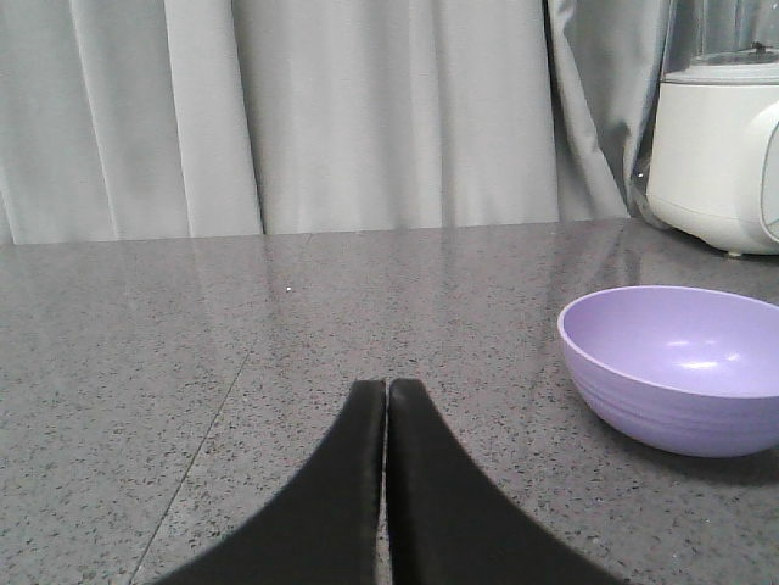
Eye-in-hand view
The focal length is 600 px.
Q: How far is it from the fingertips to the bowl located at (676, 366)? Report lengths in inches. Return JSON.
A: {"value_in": 11.8}
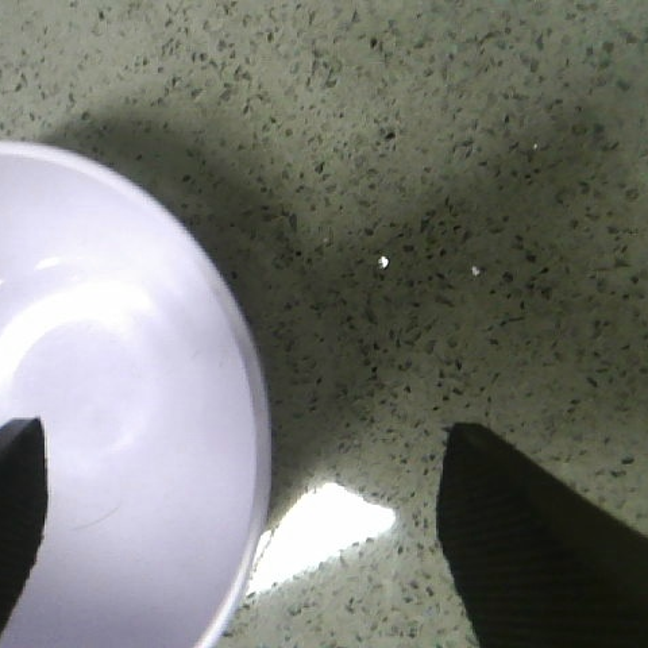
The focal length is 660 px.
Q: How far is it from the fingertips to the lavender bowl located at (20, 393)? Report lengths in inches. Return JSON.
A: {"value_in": 4.2}
